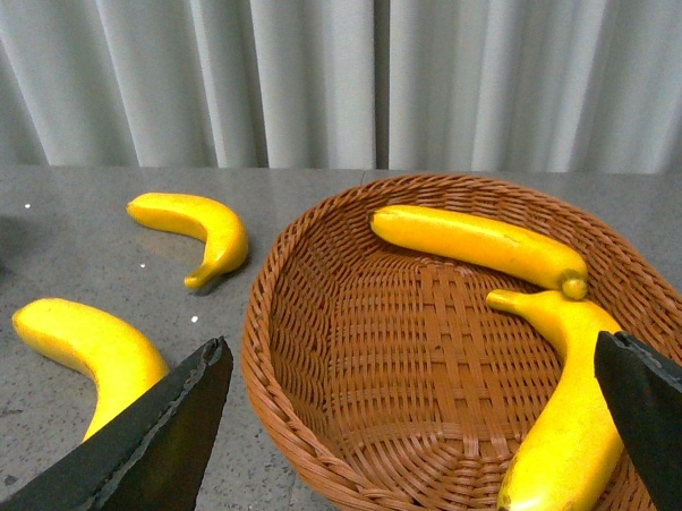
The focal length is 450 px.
the curved banana located at (x=522, y=253) side-to-side offset from the jaws (centimetres)	right: 12
offset to the wicker basket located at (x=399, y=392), gripper frame (centimetres)	right: 1; down: 15; forward: 12
gripper advance to level with the curved banana located at (x=522, y=253) (centimetres)	22
